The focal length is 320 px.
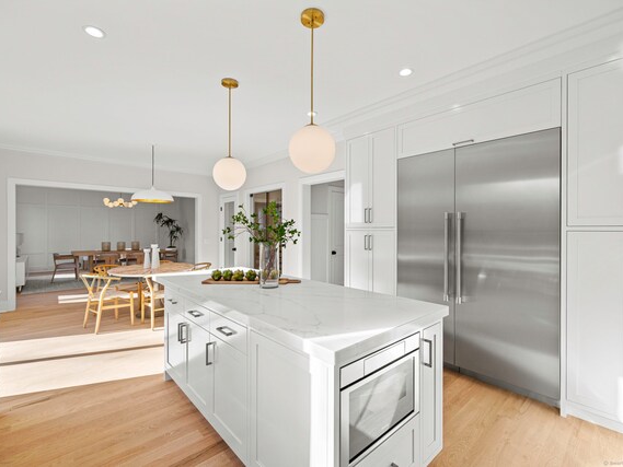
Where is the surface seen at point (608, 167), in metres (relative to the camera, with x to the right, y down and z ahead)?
(1.85, -0.41, 2.02)

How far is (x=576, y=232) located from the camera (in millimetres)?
2141

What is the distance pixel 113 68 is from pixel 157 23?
0.83m

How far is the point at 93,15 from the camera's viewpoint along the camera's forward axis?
196cm

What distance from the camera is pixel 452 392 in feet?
8.37

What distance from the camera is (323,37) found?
86.4 inches

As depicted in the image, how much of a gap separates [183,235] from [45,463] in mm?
9779

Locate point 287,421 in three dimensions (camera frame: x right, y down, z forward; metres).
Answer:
(-0.10, 0.77, 1.33)

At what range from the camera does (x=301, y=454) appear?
1.26 metres

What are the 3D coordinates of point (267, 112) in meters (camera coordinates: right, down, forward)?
(-0.48, -1.35, 3.58)

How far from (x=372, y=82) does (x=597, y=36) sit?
1.50m

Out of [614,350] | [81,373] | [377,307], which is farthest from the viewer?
[81,373]

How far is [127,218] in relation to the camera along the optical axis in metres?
10.7

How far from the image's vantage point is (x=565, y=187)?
7.15 feet

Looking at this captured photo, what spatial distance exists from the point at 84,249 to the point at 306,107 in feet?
32.9

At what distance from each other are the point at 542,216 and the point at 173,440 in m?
2.85

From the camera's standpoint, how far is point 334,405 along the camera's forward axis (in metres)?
1.12

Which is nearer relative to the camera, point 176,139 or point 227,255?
point 176,139

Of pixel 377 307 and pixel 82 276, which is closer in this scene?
pixel 377 307

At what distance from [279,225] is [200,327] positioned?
81 cm

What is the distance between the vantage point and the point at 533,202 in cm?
231

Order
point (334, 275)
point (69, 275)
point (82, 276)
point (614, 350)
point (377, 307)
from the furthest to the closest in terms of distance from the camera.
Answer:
point (69, 275), point (334, 275), point (82, 276), point (614, 350), point (377, 307)
